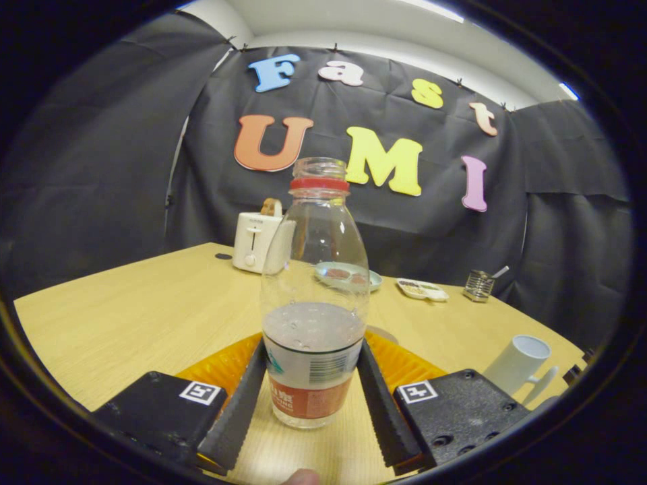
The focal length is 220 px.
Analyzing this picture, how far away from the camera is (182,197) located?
30.11 inches

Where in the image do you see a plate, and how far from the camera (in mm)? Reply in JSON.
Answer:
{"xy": [348, 275], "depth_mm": 103}

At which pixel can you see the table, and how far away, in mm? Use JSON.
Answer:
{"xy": [142, 316], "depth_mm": 208}

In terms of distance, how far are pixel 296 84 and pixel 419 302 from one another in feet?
3.773

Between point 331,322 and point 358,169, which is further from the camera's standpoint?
point 358,169

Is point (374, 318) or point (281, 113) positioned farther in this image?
point (281, 113)

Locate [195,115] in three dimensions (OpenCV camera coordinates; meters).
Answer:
(-0.572, -0.679, 0.692)

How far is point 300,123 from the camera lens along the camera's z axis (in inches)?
30.81

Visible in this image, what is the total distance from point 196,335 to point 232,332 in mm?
54

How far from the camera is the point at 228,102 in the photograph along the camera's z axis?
0.721 metres

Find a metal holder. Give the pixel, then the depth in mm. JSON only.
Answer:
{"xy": [478, 285], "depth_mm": 601}

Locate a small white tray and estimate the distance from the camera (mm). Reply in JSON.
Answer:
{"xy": [422, 289], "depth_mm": 609}

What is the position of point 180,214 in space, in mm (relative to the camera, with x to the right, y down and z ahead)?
(-609, -141, 774)

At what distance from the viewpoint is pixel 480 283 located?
1.957 feet

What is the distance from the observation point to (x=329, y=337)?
3.87 inches

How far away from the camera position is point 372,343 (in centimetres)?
12.2

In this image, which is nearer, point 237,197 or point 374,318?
point 374,318

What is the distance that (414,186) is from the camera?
825mm

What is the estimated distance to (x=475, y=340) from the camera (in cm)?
31.0

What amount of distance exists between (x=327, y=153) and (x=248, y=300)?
703 millimetres

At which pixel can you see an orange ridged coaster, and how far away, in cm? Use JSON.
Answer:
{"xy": [216, 367], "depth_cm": 8.8}

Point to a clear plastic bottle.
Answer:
(314,296)

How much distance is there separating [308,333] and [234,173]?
84.9cm
